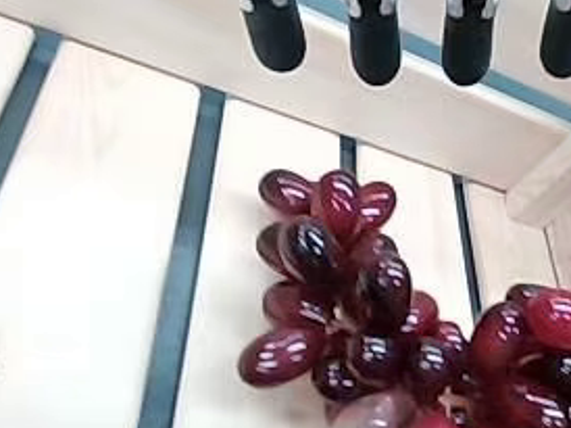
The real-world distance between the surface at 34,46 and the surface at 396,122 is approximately 157 mm.
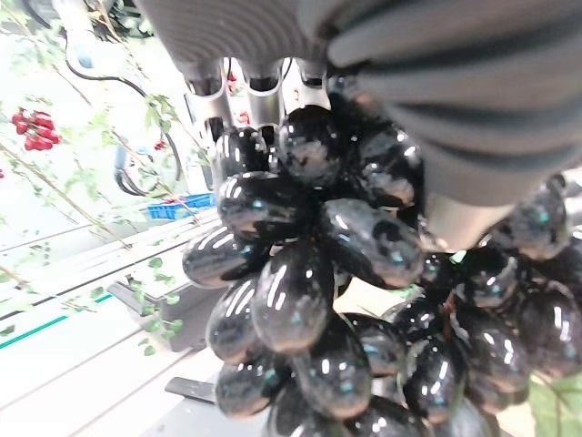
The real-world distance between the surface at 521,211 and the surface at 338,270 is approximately 48 mm.
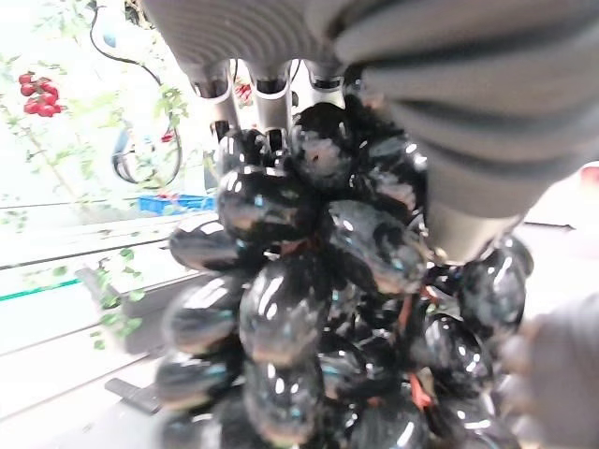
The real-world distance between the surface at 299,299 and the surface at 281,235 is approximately 19 mm.
